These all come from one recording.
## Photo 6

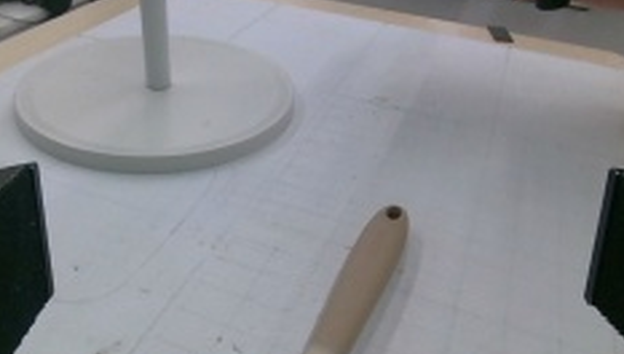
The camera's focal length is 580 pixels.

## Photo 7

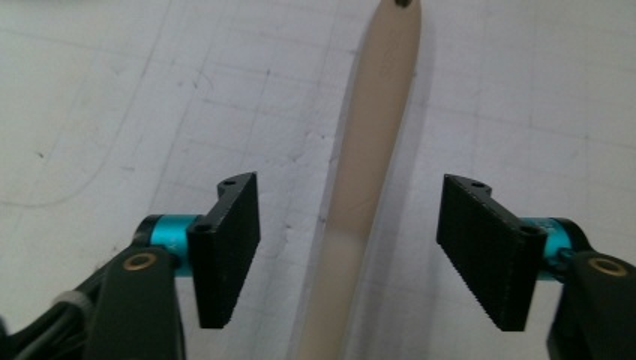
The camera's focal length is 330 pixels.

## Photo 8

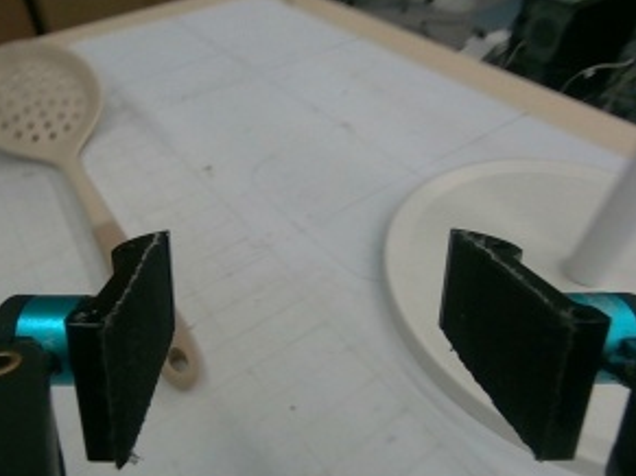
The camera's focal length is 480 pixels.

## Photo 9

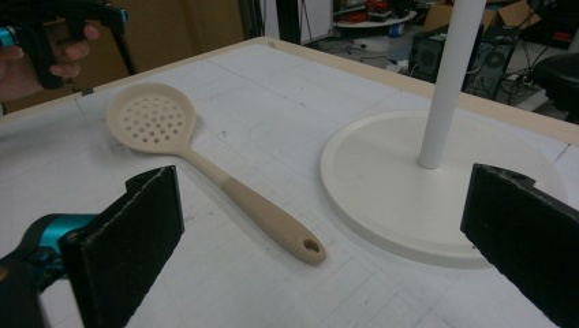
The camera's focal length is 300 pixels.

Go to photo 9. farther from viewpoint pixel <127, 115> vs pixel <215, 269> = pixel <127, 115>
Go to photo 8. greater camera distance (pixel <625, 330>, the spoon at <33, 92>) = the spoon at <33, 92>
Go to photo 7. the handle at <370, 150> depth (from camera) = 12.9 cm
